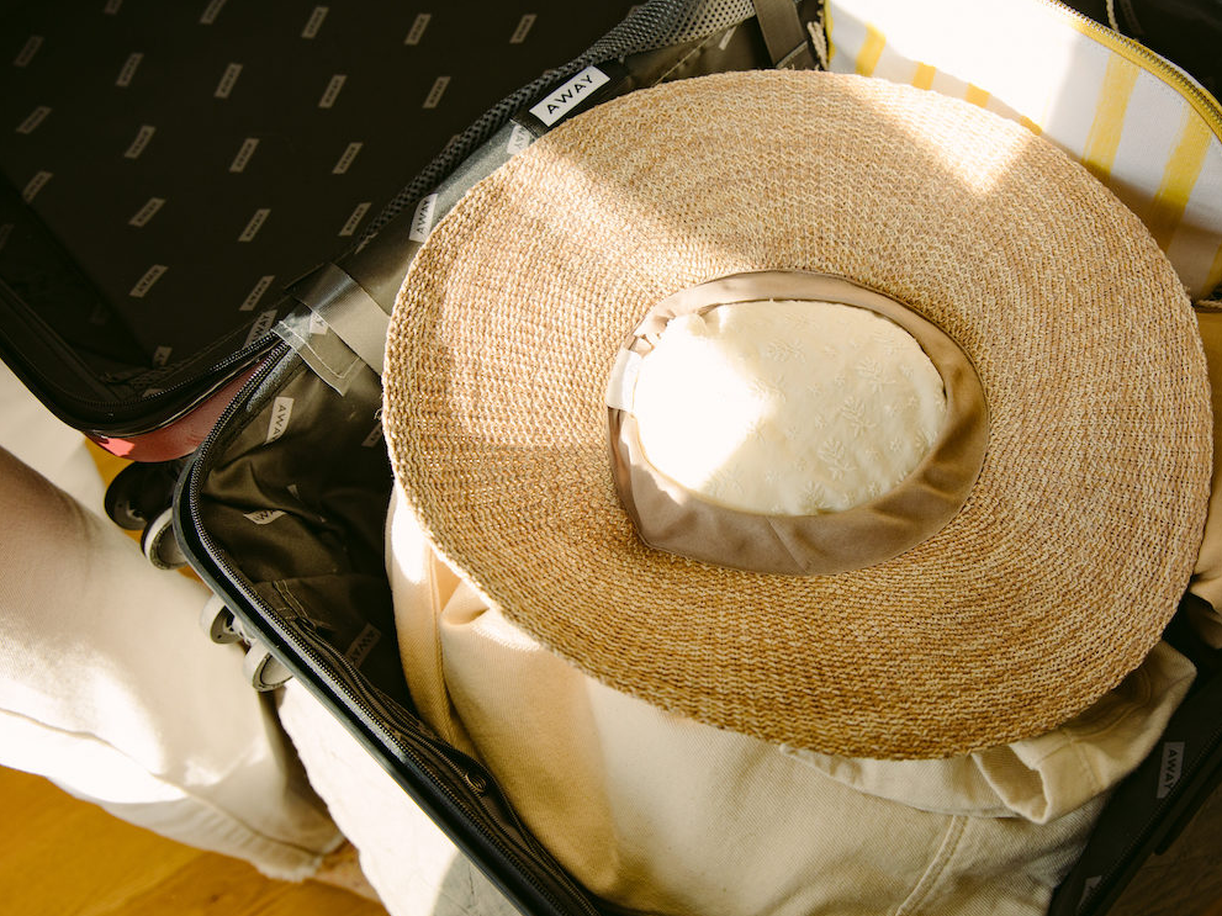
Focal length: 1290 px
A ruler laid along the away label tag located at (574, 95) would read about 6.4 cm.
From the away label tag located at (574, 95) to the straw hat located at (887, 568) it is 31.8 cm.
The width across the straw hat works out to 40.0 cm.
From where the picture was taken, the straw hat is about 61.5 cm away.
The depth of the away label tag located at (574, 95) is 71.7 cm.
